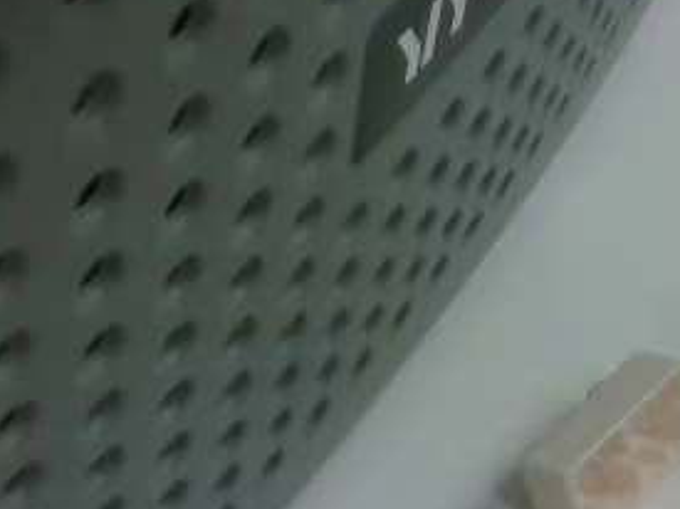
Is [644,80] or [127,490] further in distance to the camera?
[644,80]

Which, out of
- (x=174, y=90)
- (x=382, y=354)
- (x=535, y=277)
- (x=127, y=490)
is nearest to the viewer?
(x=174, y=90)

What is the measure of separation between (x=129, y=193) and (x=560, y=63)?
0.379ft

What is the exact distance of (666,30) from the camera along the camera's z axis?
0.31 meters

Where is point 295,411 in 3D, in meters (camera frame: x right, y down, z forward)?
(-0.006, 0.020, 0.186)

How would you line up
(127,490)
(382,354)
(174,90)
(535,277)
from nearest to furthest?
(174,90) < (127,490) < (382,354) < (535,277)

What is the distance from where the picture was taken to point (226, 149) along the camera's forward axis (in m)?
0.13

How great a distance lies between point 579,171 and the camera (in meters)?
0.28

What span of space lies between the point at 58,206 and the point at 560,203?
0.596ft

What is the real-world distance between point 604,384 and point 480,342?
25 millimetres

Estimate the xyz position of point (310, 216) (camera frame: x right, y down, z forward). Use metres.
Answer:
(-0.003, -0.004, 0.153)

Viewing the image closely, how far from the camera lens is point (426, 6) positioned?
14.9 cm

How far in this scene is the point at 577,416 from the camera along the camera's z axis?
237 mm

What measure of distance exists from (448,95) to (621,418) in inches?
3.17

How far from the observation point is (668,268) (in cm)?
27.3

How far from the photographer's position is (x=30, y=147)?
101mm

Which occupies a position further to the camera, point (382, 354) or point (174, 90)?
point (382, 354)

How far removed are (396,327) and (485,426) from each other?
4.3 centimetres

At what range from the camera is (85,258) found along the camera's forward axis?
0.12 m

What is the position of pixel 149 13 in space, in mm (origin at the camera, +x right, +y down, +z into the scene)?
(-13, -17, 104)

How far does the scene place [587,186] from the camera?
0.928 feet

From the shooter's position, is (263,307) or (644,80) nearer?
(263,307)
